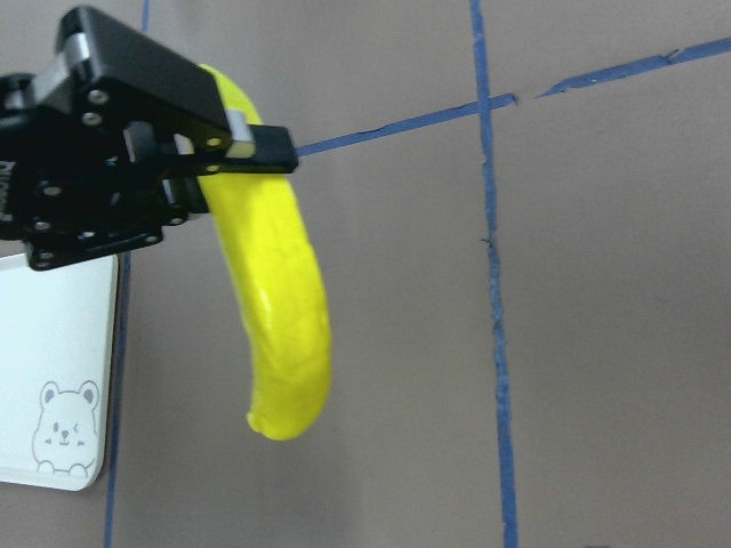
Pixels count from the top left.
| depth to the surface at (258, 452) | 46.1 cm |
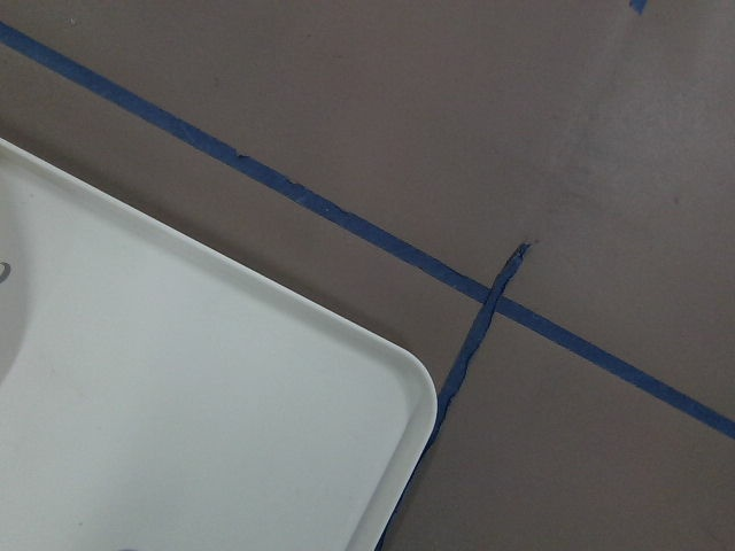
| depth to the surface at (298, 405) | 29.0 cm |
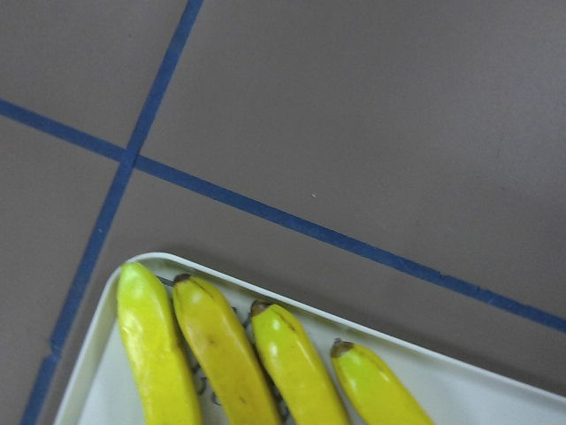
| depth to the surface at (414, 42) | 30.7 cm |
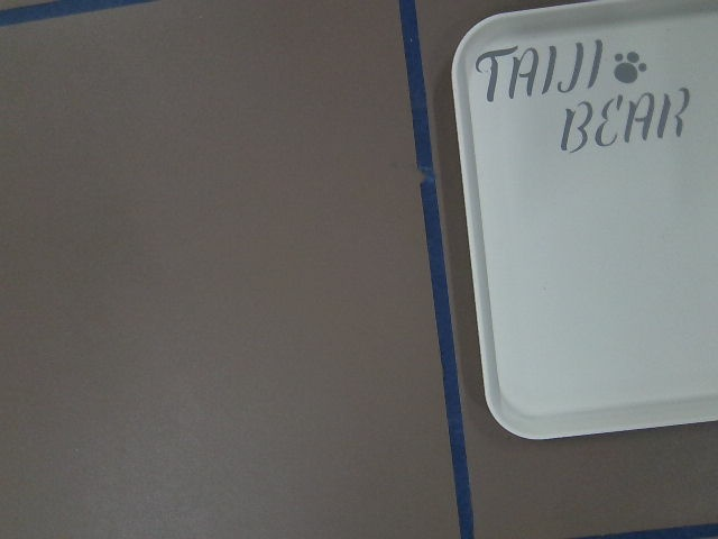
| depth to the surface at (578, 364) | 34.2 cm |
